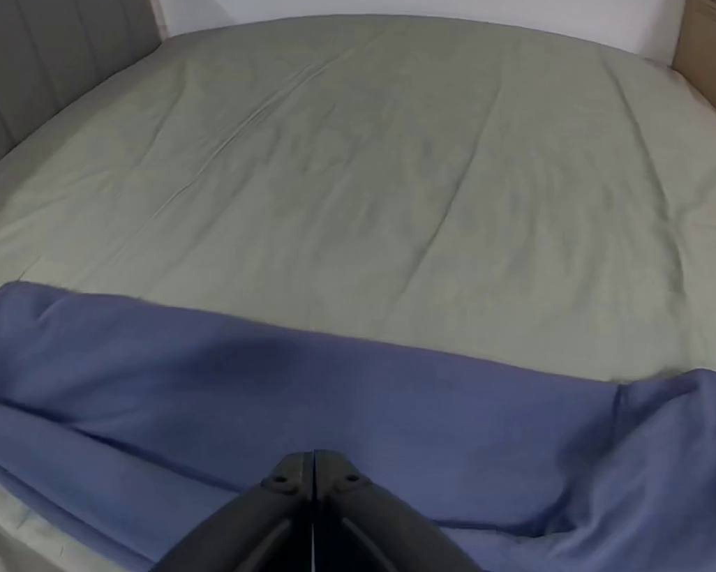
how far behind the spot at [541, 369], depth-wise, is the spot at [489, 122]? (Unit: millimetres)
around 211mm
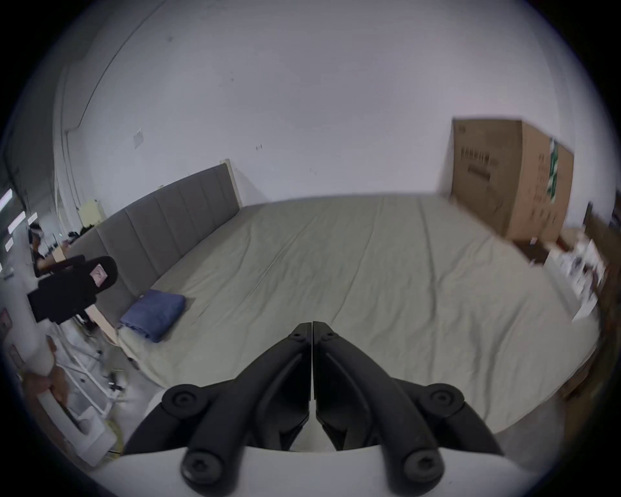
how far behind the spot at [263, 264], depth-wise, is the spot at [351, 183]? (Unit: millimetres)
around 486mm
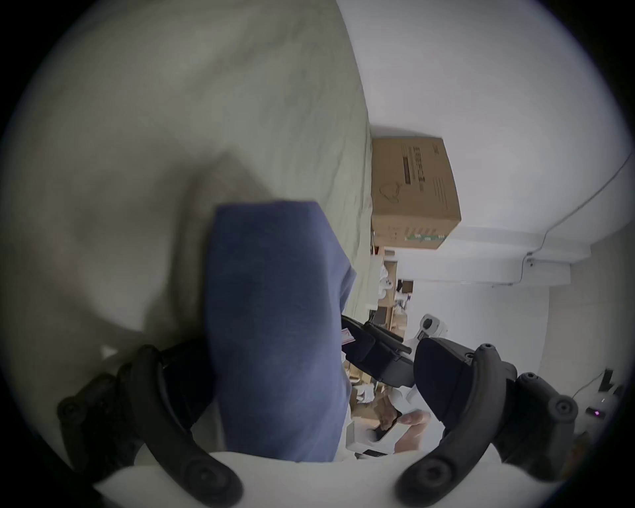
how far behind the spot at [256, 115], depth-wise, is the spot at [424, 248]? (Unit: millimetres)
around 1166mm
